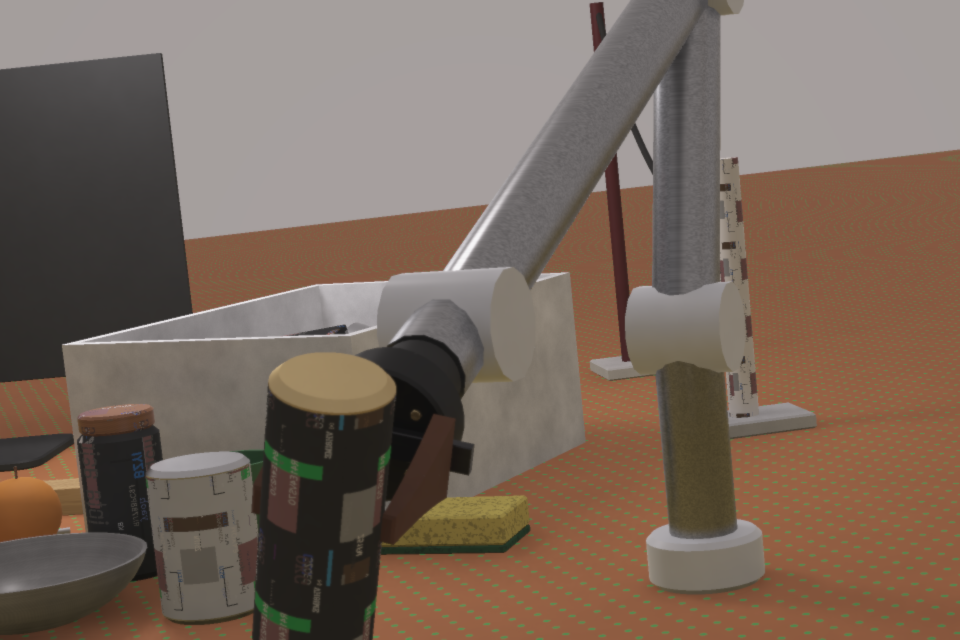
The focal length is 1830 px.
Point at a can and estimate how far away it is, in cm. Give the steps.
Position in the image: (204, 536)
Endpoints: (195, 454), (216, 622)
Apparent span = √((216 − 195)² + (622 − 454)²) = 169 px
True span ≈ 12.0 cm
Depth = focal length × true span ÷ apparent span = 1830 × 12.0 ÷ 169 = 129.9 cm
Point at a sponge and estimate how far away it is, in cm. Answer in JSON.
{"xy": [466, 527], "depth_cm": 140.8}
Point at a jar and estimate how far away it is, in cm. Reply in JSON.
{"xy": [119, 473], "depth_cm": 141.4}
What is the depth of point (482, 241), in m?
1.007
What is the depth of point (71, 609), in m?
1.285
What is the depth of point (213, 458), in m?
1.308
